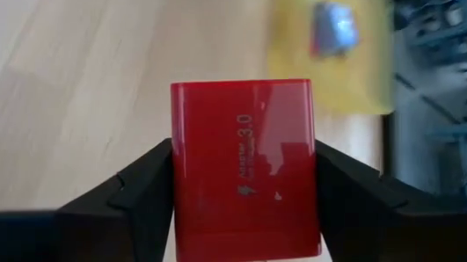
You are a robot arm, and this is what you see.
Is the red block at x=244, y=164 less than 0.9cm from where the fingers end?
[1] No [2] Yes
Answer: [1] No
